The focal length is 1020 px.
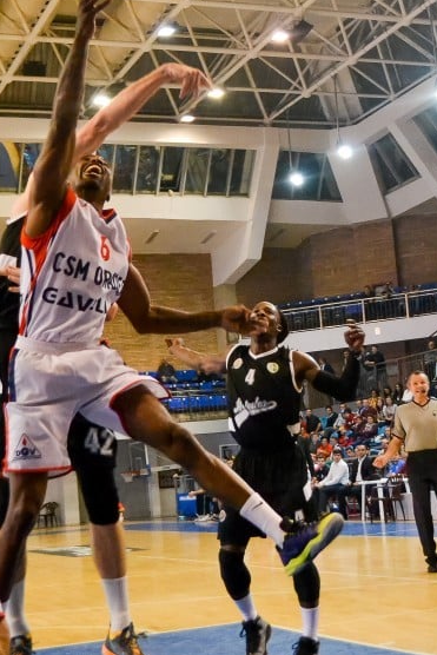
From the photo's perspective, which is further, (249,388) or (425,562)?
(425,562)

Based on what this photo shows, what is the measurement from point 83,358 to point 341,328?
27256 millimetres

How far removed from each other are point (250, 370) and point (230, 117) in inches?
1012

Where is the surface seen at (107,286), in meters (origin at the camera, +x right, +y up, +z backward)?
(-0.47, 0.18, -4.41)

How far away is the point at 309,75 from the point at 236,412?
25604mm

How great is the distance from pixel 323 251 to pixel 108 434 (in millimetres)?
30042

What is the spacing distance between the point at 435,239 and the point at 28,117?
13.1 meters

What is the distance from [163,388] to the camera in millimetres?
4544

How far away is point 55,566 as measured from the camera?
47.5 ft

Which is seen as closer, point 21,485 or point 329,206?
point 21,485

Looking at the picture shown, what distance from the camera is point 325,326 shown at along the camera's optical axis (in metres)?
31.5

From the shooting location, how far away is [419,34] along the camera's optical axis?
2598 centimetres

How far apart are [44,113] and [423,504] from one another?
21.1 metres

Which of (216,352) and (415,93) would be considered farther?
(216,352)

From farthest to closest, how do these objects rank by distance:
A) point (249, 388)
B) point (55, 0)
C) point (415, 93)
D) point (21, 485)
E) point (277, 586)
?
point (415, 93) > point (55, 0) > point (277, 586) > point (249, 388) > point (21, 485)

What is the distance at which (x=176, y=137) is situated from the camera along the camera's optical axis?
29.4 meters

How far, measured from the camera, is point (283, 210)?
32.4m

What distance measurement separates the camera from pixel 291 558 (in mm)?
4317

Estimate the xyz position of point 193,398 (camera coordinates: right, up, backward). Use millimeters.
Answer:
(-706, -2040, -29901)

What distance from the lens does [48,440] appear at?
4.33m

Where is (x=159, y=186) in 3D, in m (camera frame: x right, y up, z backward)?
(-1.76, 4.21, -30.47)

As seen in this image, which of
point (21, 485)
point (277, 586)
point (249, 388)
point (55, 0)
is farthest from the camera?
point (55, 0)

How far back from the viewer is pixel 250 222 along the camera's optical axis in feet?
103
